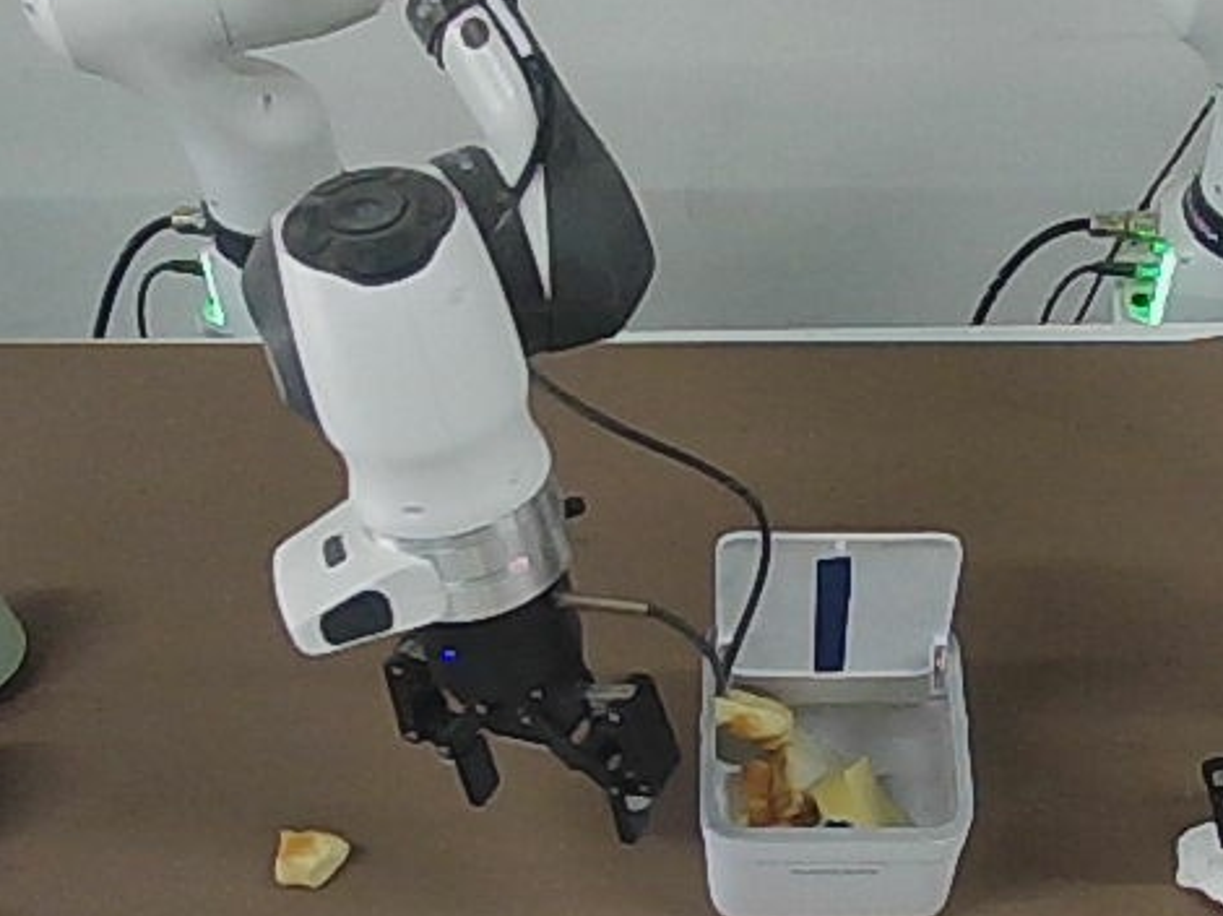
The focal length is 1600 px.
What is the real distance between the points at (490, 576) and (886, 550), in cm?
25.1
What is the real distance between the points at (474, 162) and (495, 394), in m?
0.132
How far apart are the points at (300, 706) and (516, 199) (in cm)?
45.8
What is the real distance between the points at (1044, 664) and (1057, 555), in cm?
9.6
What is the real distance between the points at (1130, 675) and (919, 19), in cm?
97.8
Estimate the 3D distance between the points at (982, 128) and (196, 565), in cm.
112.6
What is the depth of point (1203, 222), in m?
1.328
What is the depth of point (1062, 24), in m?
1.752
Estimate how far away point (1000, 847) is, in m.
0.988
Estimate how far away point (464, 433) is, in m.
0.644
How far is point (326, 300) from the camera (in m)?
0.604
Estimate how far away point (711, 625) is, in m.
0.877
